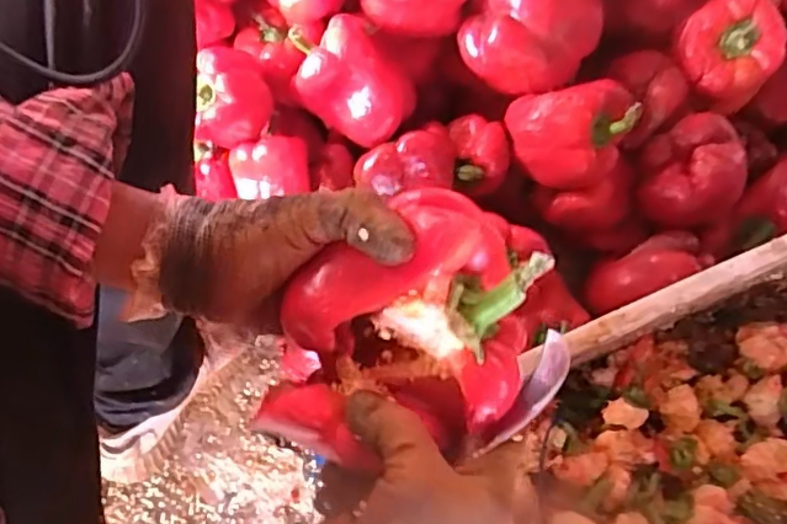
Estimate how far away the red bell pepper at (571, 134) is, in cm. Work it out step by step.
Edge pixels: (504, 116), (639, 116)
Real size ≈ 12.6 cm
Apparent size = 639 − 504 = 135 px
Focal length ≈ 690 px
Depth = focal length × real size / apparent size = 690 × 12.6 / 135 = 64.4 cm
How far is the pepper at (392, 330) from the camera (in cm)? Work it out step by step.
Edge pixels: (282, 333), (559, 333)
Real size ≈ 12.8 cm
Apparent size = 559 − 282 = 277 px
Depth = focal length × real size / apparent size = 690 × 12.8 / 277 = 31.9 cm
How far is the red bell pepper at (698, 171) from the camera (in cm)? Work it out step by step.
Edge pixels: (692, 112), (692, 229)
Real size ≈ 11.4 cm
Apparent size = 229 − 112 = 117 px
Depth = focal length × real size / apparent size = 690 × 11.4 / 117 = 67.2 cm
